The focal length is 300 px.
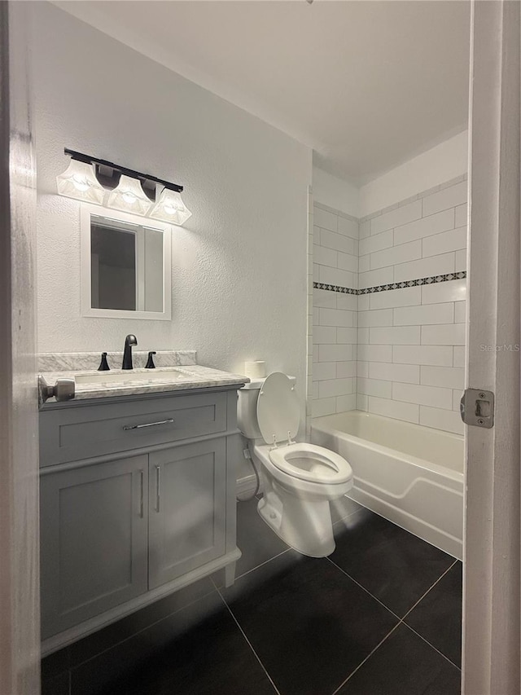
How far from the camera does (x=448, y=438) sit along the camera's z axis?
2.16 meters

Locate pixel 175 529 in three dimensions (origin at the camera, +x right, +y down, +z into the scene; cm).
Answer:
(-33, 69, 115)

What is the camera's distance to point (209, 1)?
4.41 ft

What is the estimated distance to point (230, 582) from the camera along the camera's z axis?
51.3 inches

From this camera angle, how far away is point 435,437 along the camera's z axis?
7.32ft

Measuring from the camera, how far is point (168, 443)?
3.74ft

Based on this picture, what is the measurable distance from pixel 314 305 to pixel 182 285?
1.17 metres

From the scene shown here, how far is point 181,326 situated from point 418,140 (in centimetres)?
220

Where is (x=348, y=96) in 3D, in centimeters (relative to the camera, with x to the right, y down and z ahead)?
(54, -154, 185)

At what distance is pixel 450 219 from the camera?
220cm

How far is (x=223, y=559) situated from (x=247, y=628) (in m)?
0.24

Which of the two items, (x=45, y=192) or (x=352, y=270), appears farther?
(x=352, y=270)

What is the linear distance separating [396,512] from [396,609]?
0.62 metres

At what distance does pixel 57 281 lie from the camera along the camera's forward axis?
141 cm

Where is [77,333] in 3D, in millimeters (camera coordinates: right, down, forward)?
(-890, -67, 1469)

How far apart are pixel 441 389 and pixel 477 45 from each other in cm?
222

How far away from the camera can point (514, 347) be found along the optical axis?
435mm

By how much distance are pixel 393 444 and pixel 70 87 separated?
3.05 metres

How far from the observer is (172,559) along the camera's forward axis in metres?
1.16

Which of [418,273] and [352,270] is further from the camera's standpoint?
[352,270]

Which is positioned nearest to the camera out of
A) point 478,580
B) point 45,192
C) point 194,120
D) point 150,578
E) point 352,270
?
point 478,580

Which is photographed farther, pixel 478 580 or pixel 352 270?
pixel 352 270

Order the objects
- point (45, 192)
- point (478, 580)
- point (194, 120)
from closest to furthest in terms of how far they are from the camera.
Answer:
1. point (478, 580)
2. point (45, 192)
3. point (194, 120)
